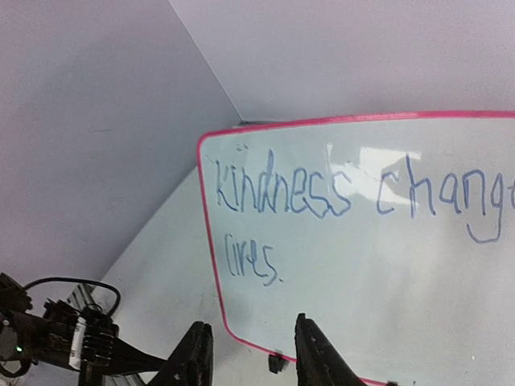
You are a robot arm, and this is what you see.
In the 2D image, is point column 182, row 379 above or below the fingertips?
below
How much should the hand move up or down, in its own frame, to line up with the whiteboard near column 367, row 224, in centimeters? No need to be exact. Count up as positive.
-4
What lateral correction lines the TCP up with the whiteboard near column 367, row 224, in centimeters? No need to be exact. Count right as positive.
10
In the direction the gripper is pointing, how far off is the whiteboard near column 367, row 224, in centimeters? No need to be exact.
14
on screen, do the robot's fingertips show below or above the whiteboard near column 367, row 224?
below
